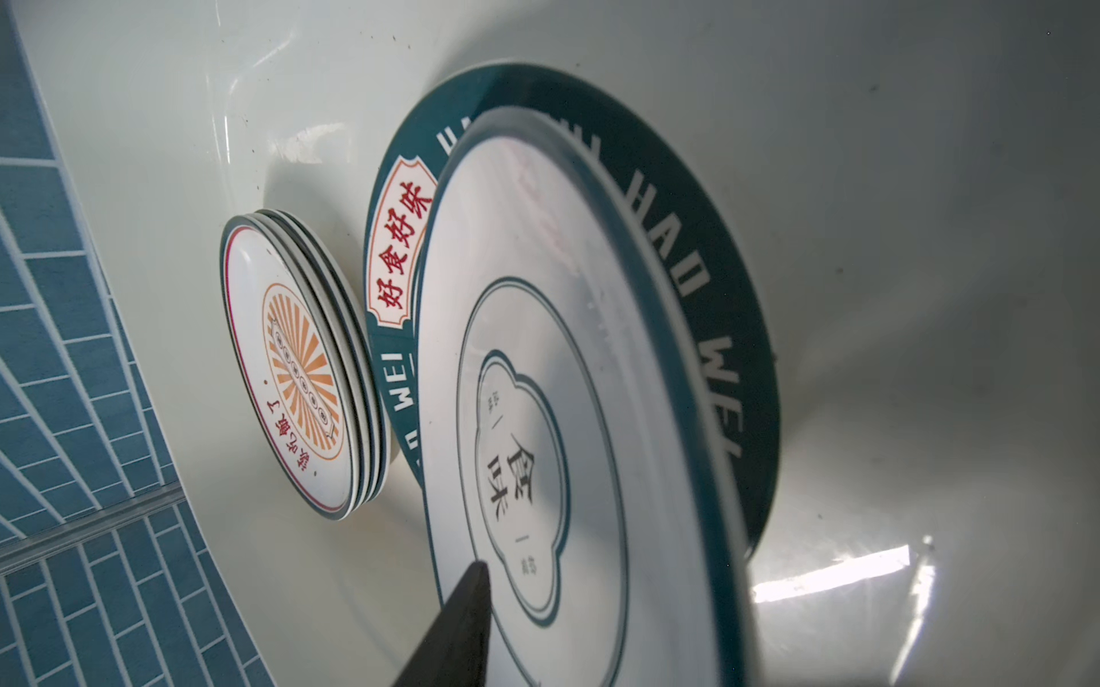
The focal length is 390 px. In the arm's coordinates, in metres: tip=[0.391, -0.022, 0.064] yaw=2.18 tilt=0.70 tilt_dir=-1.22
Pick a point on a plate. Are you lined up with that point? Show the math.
Plate: at (556, 461)
Spot straight below the gripper: (643, 484)
Offset right in the image ≈ -0.017 m
Offset up in the image ≈ 0.012 m
Image right, in the arm's axes = (cos(yaw), sin(yaw)) = (cos(2.18), sin(2.18)) = (-0.572, 0.820)
Image up, in the arm's axes = (-sin(yaw), cos(yaw)) = (-0.820, -0.572)
Move = offset right × image right + offset up × image up = -0.017 × (-0.572, 0.820) + 0.012 × (-0.820, -0.572) = (0.000, -0.021) m
New position = tip + move = (0.391, -0.022) + (0.000, -0.021) = (0.391, -0.043) m
Length of the move = √(0.000² + (-0.021)²) = 0.021 m
Lined up (within 0.02 m)? 0.021 ≥ 0.02, so no
